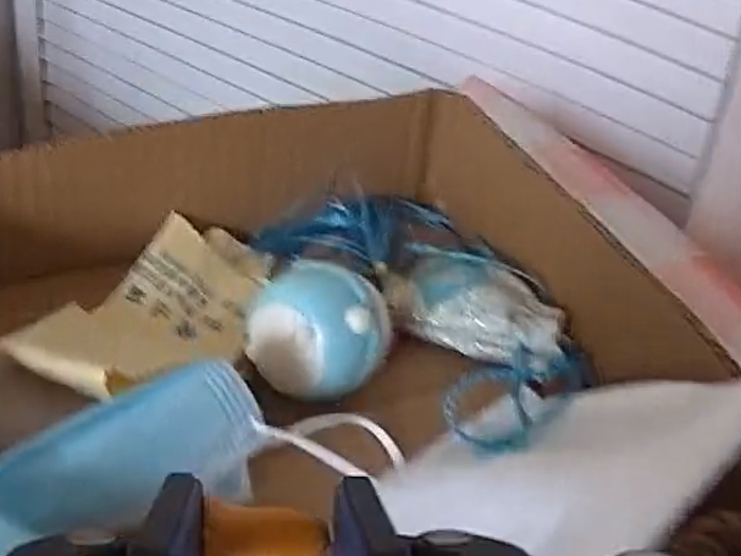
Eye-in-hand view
**Question:** Trading the positions of the blue face mask and the round blue toy, which of them, the round blue toy or the blue face mask, moves to the right?
**Answer:** The blue face mask.

**Question:** Suppose the image is mirrored so that its top and bottom trade places. Is the white cloth at x=574, y=463 then on the right or left side?
**Answer:** Right.

**Question:** To guide a person at the camera from the round blue toy to the blue face mask, do I say go right or left?
**Answer:** Left.

**Question:** Moving sideways at a steady speed, the open cardboard box at x=159, y=144 would exit the picture slowest by heading which way, left or right?
**Answer:** Right.

**Question:** If you covered the right half of this photo with your hand, would most of the white cloth at x=574, y=463 still be visible?
**Answer:** No.

